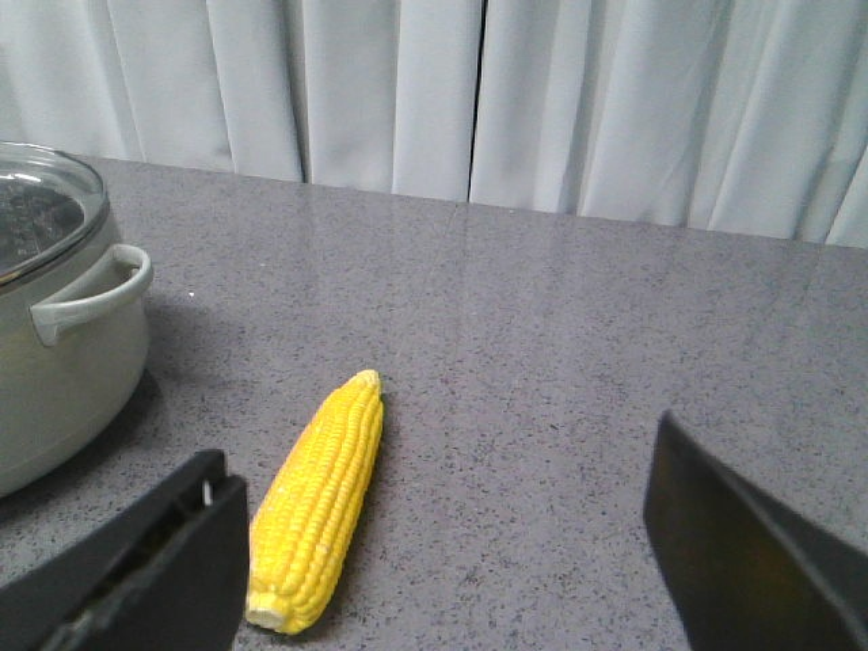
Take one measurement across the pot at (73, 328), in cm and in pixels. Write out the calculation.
True size ≈ 18.8 cm
Edges: (76, 160), (76, 450)
Size in the image = 450 - 160 = 290 px
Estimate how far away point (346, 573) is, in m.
0.36
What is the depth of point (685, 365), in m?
0.53
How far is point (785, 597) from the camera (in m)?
0.07
